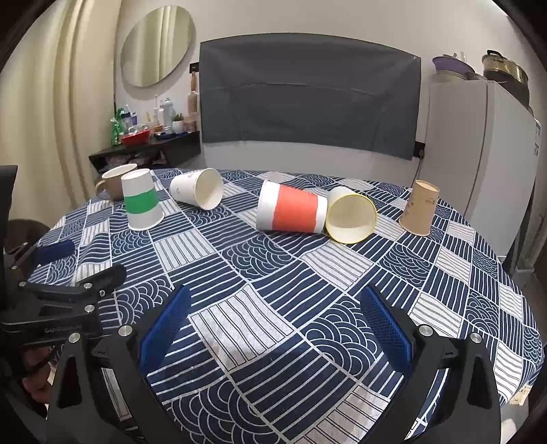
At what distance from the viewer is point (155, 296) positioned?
7.82 inches

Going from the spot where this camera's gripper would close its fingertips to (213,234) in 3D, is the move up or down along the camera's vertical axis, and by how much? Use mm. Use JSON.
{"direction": "up", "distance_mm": 26}

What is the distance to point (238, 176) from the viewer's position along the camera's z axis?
52.7 centimetres

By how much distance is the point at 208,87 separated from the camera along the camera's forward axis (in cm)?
89.7

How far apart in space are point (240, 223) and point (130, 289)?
19.4 centimetres

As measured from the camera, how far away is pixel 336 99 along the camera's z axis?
84.2 cm

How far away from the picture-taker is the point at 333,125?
915 millimetres

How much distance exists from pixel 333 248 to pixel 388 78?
1.016m

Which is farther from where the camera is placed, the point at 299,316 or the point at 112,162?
the point at 112,162

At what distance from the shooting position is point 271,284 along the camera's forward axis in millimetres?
226

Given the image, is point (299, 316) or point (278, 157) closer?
point (299, 316)

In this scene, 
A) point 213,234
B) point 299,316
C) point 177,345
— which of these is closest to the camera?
point 177,345

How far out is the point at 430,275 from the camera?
0.227 m

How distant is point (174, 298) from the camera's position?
9.5 cm

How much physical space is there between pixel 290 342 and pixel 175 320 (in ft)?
0.366

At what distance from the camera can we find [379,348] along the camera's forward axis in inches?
5.98

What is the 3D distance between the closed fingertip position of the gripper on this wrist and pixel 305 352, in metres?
0.079

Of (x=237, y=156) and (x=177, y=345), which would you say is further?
(x=237, y=156)

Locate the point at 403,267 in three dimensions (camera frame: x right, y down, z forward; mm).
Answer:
(180, 55, 246)

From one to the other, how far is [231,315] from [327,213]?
17.8cm

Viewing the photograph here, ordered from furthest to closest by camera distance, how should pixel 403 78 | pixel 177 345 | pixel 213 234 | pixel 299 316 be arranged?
pixel 403 78 → pixel 213 234 → pixel 299 316 → pixel 177 345

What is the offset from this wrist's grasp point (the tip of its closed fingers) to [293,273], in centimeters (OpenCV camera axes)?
(2.3, 1.6, 11.2)

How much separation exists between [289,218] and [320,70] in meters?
0.919

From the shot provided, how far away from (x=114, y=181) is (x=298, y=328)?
0.476 meters

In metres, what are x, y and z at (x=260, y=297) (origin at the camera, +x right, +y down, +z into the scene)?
(-0.013, 0.072, 0.210)

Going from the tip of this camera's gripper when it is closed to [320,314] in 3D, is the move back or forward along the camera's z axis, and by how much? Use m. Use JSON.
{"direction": "forward", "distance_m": 0.061}

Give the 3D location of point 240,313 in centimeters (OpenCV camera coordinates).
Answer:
(-3.2, 8.3, 19.1)
